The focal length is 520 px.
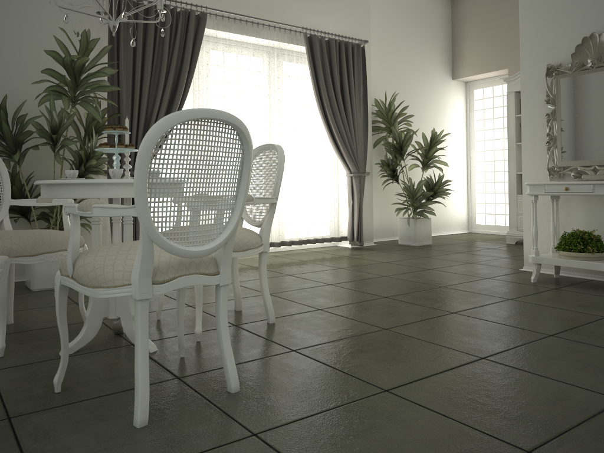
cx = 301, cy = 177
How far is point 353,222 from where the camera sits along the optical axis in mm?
6433

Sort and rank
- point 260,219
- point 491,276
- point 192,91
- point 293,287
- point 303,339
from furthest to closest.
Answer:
point 192,91, point 491,276, point 293,287, point 260,219, point 303,339

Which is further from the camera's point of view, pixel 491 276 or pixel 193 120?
pixel 491 276

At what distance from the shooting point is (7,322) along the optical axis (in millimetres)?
3046

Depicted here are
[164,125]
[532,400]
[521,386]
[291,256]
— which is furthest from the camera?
[291,256]

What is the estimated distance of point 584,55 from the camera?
433 centimetres

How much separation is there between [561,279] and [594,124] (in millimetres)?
1293

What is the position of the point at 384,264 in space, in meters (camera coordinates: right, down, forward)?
(0.82, 0.87, 5.22)

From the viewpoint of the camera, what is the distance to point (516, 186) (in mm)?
6884

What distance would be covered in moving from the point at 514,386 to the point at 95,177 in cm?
406

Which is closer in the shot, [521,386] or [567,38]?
[521,386]

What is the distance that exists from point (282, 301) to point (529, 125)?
2.82 m

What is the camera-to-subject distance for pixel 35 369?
7.48 ft

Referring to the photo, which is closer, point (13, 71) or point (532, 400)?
point (532, 400)

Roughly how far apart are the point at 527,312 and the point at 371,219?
12.5 ft

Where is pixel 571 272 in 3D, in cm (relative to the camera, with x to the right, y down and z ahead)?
(230, 81, 444)

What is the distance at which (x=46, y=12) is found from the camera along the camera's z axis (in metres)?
4.67

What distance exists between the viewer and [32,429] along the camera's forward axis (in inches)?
67.2

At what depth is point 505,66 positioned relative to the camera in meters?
7.72

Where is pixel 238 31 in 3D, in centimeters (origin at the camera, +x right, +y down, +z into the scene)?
(-71, -162, 579)

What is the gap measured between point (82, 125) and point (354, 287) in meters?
2.71

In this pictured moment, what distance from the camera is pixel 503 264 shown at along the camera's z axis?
5.13 m

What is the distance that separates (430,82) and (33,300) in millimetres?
6389
